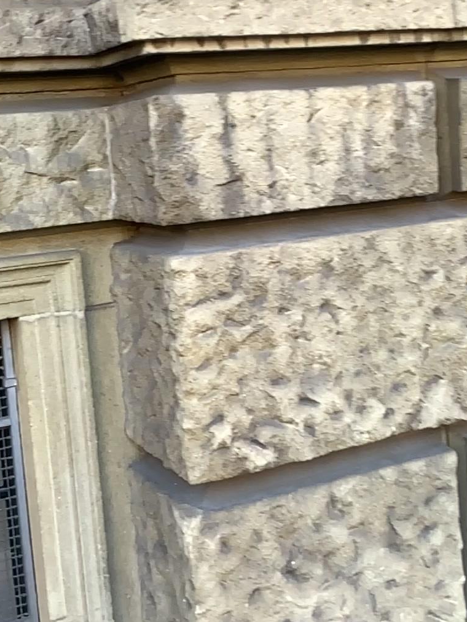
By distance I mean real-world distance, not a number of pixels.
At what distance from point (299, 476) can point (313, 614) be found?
284 mm

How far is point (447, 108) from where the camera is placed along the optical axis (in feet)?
6.78

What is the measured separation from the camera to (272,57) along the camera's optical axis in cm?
196

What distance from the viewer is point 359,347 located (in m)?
2.04

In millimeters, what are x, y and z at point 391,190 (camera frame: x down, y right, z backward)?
(-253, 334, -2044)

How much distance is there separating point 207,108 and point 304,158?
0.74 ft

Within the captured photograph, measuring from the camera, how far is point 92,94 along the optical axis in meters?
2.00

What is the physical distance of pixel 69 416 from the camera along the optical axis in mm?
2189

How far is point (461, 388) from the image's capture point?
2180mm

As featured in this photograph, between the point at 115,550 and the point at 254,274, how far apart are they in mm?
800

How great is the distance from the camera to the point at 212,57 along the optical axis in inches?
76.5

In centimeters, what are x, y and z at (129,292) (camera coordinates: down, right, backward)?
(-4, -22, -206)

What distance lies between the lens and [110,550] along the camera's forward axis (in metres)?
2.31

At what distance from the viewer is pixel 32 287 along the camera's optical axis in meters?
2.10

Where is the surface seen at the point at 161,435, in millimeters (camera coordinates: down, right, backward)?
(251, -146, -2012)
